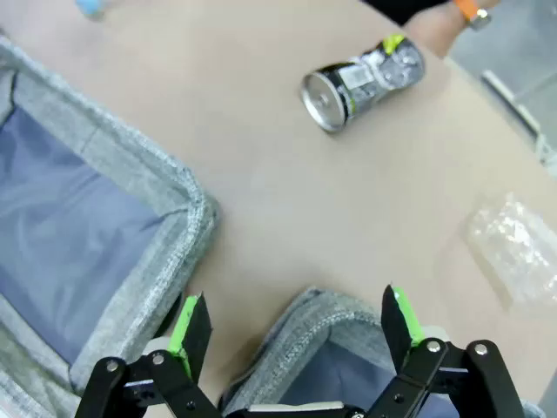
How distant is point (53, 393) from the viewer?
18.0cm

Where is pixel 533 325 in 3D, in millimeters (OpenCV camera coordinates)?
(306, 130, 274)

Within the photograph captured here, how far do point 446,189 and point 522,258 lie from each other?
134 millimetres

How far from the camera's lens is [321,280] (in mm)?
253

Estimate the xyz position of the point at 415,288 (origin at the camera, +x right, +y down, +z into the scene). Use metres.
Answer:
(0.123, 0.064, 0.261)

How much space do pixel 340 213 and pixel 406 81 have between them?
0.129m

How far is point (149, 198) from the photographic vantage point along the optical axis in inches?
9.16

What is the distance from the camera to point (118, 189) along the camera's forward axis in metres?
0.235

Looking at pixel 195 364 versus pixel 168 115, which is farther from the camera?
pixel 168 115

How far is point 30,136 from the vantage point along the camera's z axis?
0.228 meters

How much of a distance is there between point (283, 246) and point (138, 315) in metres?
0.127

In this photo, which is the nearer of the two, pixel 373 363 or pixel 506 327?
pixel 373 363

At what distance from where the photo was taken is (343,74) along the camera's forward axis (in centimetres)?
22.5

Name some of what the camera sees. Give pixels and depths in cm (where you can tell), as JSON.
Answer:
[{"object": "dark can", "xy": [361, 73], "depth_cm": 23.1}, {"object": "crumpled clear plastic cup", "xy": [513, 248]}]

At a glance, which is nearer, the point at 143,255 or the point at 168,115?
the point at 143,255

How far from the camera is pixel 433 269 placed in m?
0.265

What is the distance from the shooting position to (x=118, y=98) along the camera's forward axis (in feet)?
0.823

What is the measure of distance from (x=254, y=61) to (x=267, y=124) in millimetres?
66
